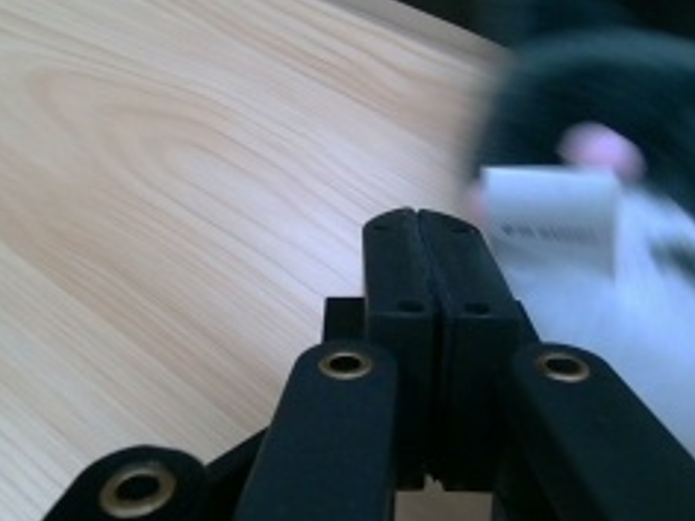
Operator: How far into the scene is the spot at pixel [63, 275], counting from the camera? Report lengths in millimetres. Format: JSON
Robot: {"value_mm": 157}
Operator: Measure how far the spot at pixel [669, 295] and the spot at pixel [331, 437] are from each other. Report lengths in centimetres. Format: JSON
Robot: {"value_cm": 6.8}
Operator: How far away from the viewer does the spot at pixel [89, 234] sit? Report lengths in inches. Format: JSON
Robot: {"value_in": 6.4}
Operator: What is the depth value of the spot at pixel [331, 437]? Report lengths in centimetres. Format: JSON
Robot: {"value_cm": 6.1}
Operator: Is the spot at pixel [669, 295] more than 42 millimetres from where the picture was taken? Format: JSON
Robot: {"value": true}
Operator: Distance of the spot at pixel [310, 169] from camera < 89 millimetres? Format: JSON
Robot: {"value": false}
